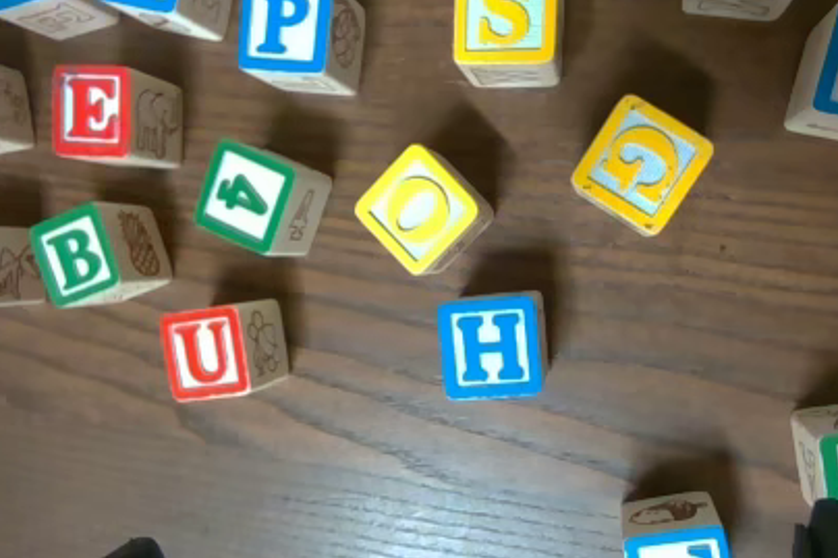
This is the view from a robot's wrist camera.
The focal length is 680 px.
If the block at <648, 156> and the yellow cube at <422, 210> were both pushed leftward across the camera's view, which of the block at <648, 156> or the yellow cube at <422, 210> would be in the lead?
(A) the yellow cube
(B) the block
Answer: (A)
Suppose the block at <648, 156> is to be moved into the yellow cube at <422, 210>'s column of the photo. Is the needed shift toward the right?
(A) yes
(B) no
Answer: (B)
